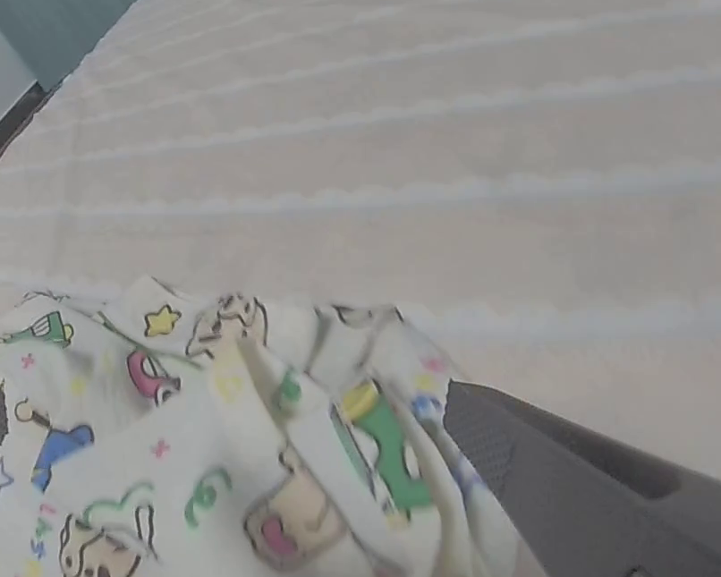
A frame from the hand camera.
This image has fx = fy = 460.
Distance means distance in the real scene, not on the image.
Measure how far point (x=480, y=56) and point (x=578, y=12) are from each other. About 9.0 centimetres.
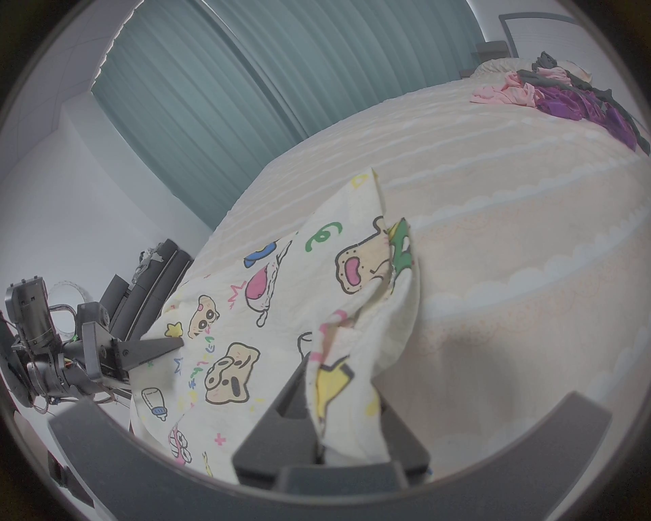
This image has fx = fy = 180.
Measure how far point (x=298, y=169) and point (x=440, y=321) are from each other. About 50.7 centimetres.
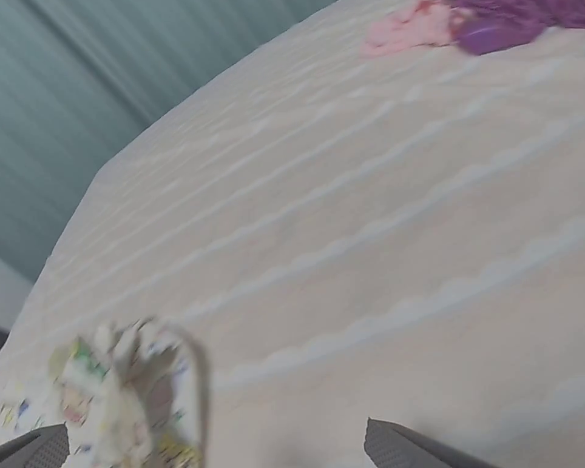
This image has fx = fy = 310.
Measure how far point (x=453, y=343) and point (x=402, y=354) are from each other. About 2.8 centimetres.
